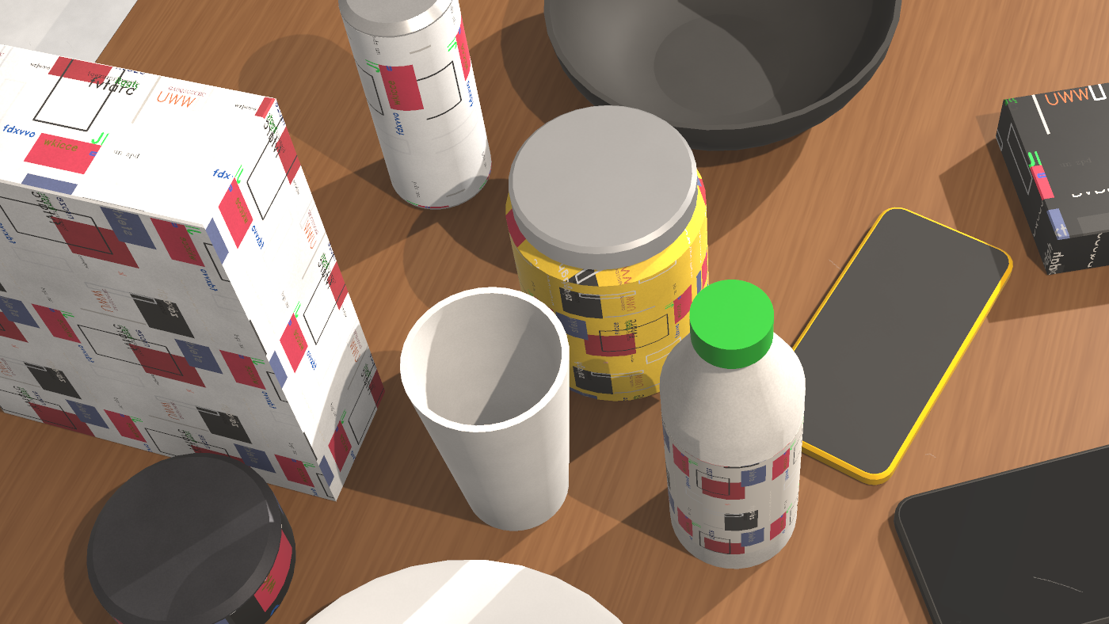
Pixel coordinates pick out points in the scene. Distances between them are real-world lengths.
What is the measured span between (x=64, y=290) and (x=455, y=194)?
22.8 cm

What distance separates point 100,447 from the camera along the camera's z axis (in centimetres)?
73.1

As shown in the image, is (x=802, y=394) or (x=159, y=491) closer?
(x=802, y=394)

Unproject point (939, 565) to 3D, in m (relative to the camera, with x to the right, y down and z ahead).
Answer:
(0.162, 0.106, 0.648)

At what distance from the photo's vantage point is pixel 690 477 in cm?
60.9

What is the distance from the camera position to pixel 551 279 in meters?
0.641

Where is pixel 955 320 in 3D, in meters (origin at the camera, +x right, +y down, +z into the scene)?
(0.185, 0.004, 0.713)

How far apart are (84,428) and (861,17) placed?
44.0 cm

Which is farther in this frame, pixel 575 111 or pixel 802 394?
pixel 575 111

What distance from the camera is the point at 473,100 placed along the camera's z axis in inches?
29.33

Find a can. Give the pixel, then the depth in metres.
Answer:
(192, 546), 0.658 metres

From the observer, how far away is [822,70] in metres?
0.805

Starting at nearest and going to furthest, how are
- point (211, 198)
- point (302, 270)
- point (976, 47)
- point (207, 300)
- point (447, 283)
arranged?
point (211, 198), point (207, 300), point (302, 270), point (447, 283), point (976, 47)

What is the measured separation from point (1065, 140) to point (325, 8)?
410 mm

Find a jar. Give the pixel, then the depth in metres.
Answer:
[611,241], 0.620 metres

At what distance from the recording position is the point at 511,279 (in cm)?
76.2

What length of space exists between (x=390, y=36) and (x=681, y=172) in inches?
5.79

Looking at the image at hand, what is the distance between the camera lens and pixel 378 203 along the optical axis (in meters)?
0.796

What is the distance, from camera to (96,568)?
65.6cm
